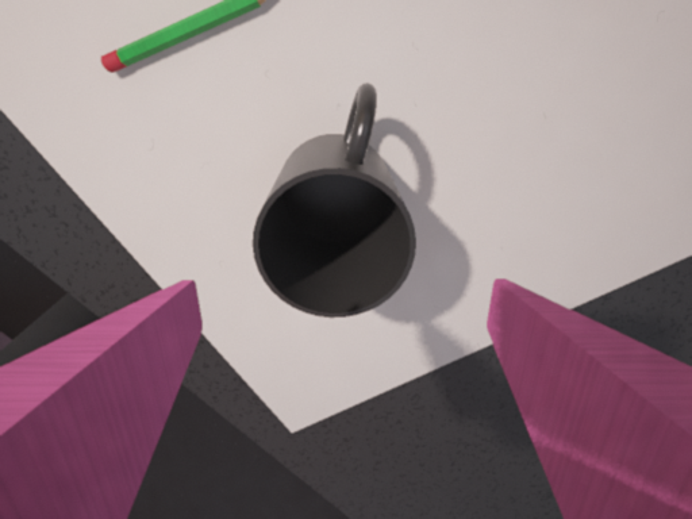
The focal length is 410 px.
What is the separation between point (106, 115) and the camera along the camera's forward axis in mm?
274

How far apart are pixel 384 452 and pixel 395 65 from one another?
0.363m

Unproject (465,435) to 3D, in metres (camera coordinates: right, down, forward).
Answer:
(0.122, 0.180, 0.416)

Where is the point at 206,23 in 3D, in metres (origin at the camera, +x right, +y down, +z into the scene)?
(-0.084, -0.141, 0.244)

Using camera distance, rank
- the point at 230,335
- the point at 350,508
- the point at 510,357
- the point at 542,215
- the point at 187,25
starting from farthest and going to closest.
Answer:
1. the point at 350,508
2. the point at 230,335
3. the point at 542,215
4. the point at 187,25
5. the point at 510,357

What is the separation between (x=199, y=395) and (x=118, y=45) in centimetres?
29.3

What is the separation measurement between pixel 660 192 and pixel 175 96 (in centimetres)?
35.6

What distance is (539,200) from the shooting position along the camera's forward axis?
1.008 ft

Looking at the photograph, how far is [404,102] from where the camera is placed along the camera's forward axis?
0.275m

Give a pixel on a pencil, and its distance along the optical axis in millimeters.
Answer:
(177, 33), 246 millimeters

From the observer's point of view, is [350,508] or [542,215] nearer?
[542,215]

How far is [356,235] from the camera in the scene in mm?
312

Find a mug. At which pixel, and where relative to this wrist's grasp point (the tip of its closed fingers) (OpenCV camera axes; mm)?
(335, 223), offset (-7, -41, 180)

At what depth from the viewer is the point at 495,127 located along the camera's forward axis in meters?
0.283

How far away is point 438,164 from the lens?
0.963 ft

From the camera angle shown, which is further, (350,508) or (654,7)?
(350,508)

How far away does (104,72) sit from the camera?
0.863 feet

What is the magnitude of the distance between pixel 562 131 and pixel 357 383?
0.267 metres

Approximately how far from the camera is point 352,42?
10.19 inches
